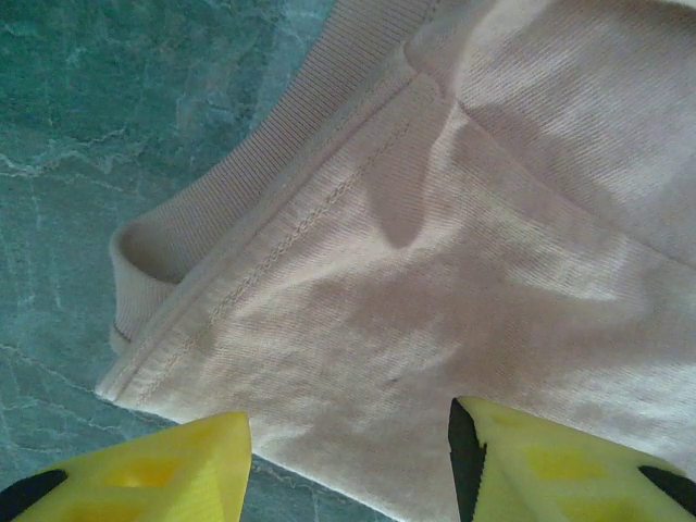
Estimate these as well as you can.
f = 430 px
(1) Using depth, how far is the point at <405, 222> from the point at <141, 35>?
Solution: 7.2cm.
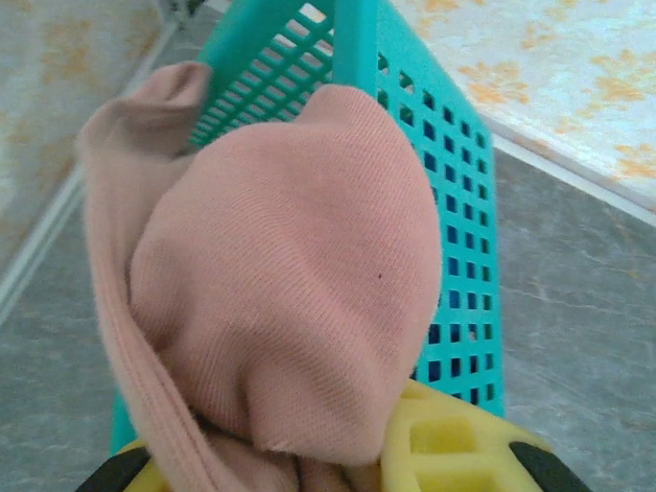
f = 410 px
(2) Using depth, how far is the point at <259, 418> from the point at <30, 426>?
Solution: 32.1cm.
